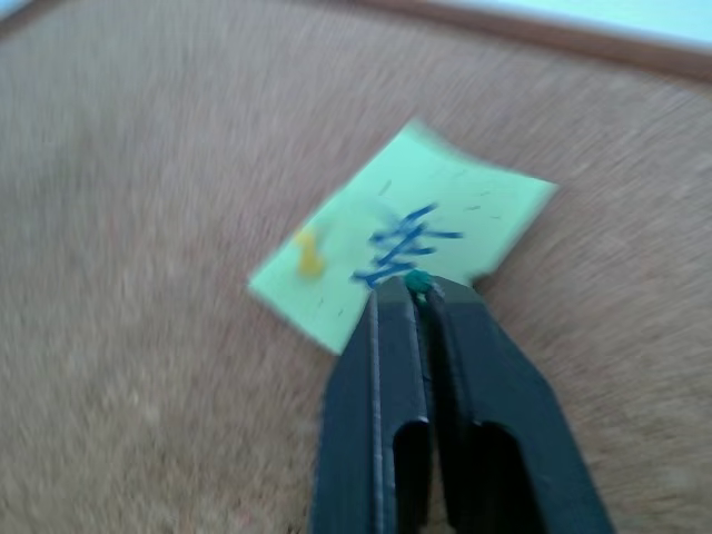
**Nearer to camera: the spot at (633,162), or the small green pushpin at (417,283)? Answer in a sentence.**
Comparing the spot at (633,162) with the small green pushpin at (417,283), the nearer to the camera is the small green pushpin at (417,283).

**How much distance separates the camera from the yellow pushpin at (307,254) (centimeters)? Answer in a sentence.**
The range from the camera to the yellow pushpin at (307,254) is 12.5 cm.

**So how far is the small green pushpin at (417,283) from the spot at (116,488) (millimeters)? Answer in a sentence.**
The small green pushpin at (417,283) and the spot at (116,488) are 82 mm apart.

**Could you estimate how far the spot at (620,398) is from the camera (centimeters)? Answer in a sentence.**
The spot at (620,398) is at a depth of 9.5 cm.

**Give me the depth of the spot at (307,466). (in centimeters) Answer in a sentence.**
Relative to the camera, the spot at (307,466) sits at a depth of 9.5 cm.

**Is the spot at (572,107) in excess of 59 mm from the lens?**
yes

